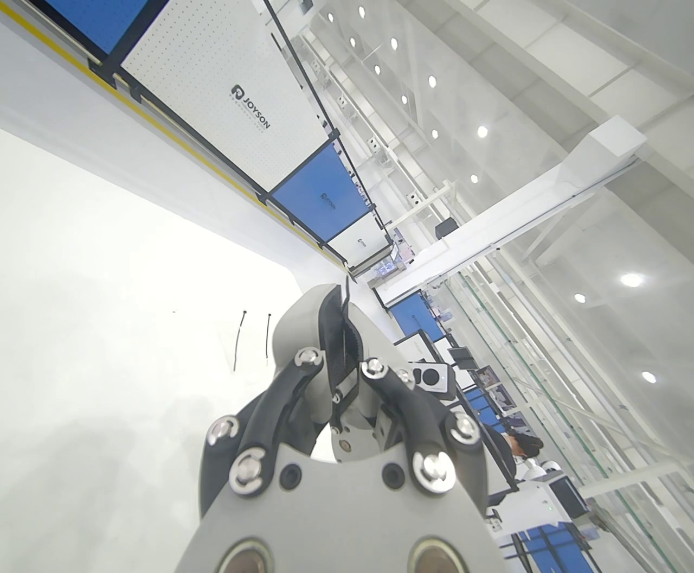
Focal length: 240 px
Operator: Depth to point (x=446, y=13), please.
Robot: 358.6 cm.
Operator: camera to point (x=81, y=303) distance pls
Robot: 24.7 cm.
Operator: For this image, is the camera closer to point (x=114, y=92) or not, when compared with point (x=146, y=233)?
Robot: No.
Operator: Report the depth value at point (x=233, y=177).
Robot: 194.5 cm.
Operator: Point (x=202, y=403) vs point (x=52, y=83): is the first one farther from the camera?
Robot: No.
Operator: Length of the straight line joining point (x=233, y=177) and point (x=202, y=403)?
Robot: 208.3 cm.
